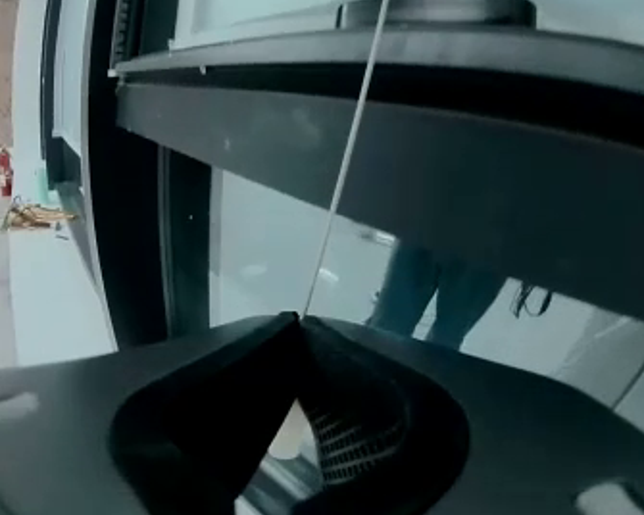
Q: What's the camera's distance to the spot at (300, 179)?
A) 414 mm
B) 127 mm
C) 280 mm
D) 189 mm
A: D)
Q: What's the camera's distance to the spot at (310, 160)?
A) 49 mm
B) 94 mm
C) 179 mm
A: C)
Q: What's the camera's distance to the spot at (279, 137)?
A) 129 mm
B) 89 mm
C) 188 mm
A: C)
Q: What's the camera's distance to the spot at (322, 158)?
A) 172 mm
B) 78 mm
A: A)
